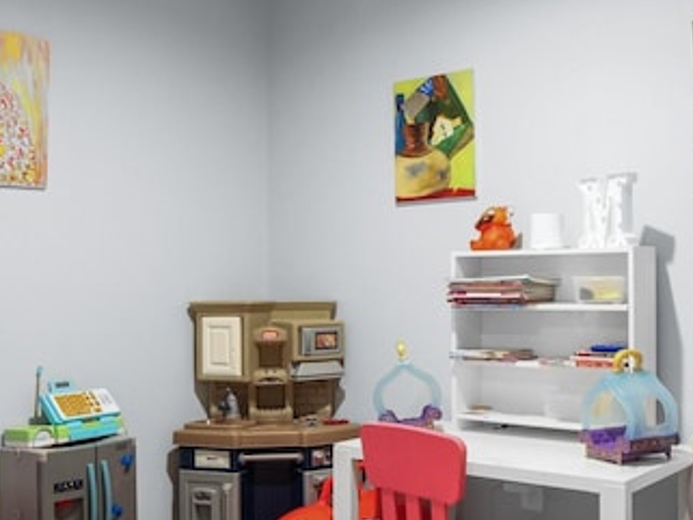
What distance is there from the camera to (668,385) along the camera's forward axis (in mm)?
3235

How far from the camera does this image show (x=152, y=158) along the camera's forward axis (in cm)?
397

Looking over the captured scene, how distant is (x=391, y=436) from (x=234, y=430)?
3.38 feet

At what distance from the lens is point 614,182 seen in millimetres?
3217

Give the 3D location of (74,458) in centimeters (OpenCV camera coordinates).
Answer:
(-96, 70, 330)

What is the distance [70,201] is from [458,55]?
1.64m

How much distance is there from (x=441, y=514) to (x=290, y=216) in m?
1.89

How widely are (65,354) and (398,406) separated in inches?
54.1

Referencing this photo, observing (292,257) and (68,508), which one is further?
(292,257)

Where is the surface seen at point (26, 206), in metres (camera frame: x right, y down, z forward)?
(-1.19, -0.20, 3.54)

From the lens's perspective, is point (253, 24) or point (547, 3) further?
point (253, 24)

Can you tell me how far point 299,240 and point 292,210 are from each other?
0.15 meters

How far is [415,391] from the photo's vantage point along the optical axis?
393 cm

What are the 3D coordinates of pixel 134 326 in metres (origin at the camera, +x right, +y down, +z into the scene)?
(-0.87, 0.28, 3.87)

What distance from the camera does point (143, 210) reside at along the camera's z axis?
12.9 ft

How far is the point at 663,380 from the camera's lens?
3242mm

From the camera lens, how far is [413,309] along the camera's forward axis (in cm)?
392

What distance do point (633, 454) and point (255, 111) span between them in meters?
2.42

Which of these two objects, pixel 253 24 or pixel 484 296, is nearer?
pixel 484 296

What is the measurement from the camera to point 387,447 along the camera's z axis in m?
2.97

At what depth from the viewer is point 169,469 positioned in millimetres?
3982
